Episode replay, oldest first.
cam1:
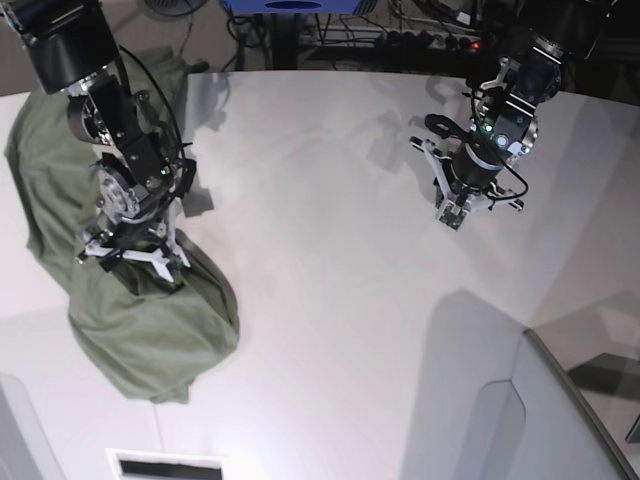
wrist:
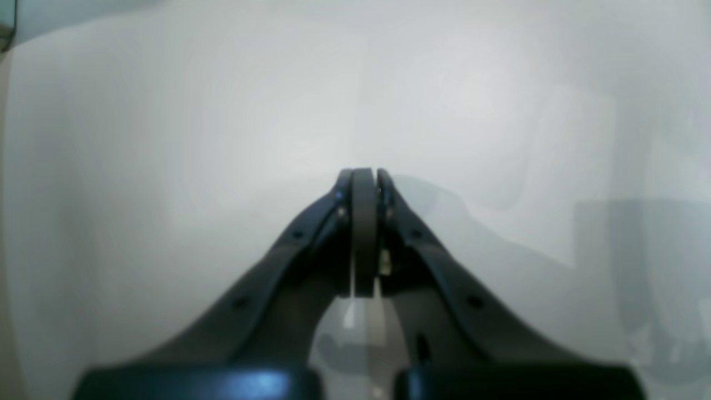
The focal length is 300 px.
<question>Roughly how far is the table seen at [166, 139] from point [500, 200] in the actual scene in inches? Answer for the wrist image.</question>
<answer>around 6.3 inches</answer>
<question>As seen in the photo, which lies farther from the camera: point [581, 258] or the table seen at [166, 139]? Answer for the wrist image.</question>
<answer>the table seen at [166, 139]</answer>
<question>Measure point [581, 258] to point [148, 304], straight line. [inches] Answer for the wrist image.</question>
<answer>around 7.9 inches</answer>
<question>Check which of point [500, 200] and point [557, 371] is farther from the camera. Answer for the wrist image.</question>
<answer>point [500, 200]</answer>
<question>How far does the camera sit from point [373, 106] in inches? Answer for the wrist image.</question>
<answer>around 4.7 inches</answer>
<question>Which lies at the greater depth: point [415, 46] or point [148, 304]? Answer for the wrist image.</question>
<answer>point [148, 304]</answer>
